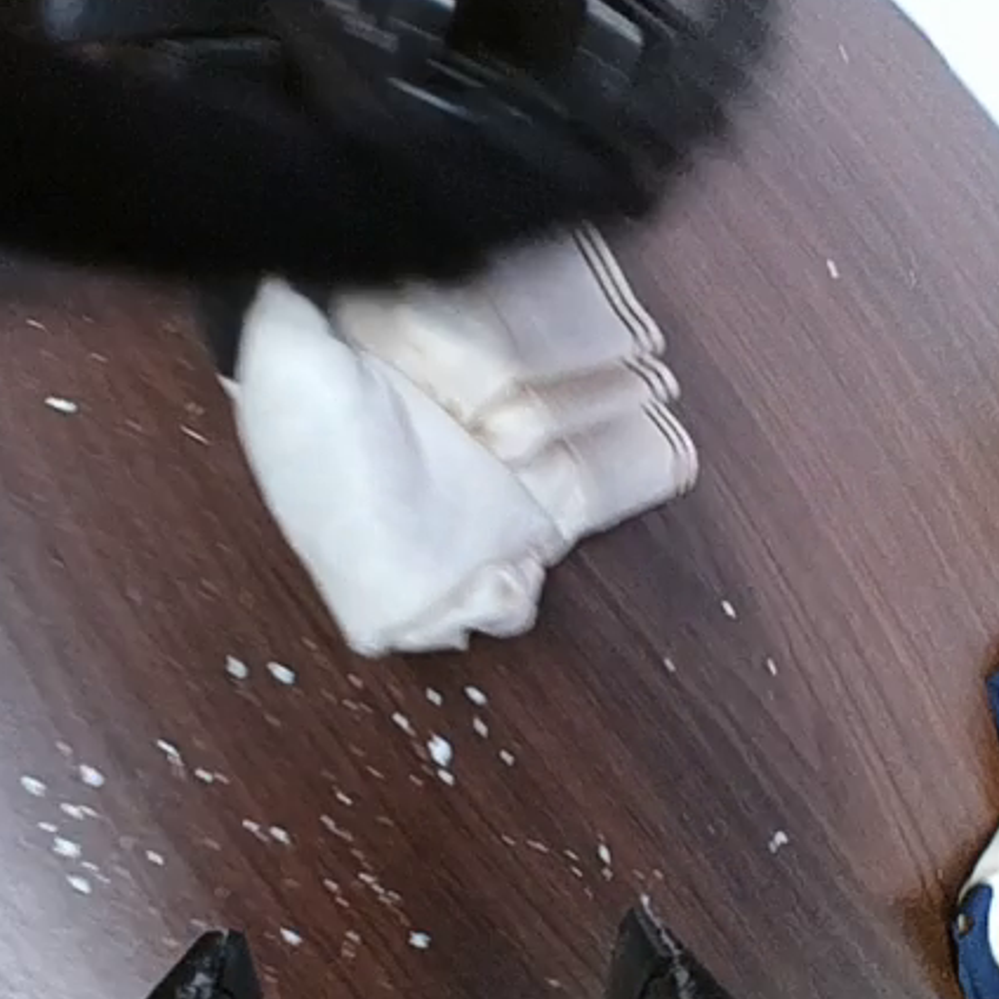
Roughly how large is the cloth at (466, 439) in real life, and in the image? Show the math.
Physical span ≈ 8.0 cm
Edges: (429, 289), (515, 634)
Apparent span = sqrt((515 - 429)^2 + (634 - 289)^2) = 356 px
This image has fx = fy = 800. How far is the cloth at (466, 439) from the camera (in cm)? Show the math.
Depth = focal length * physical span / apparent span = 800 * 8.0 / 356 = 18.0 cm
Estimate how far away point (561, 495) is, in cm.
17.9
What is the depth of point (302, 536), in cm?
15.3
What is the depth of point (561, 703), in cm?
19.0
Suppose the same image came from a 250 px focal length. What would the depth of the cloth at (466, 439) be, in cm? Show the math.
Depth = focal length * physical span / apparent span = 250 * 8.0 / 356 = 5.6 cm
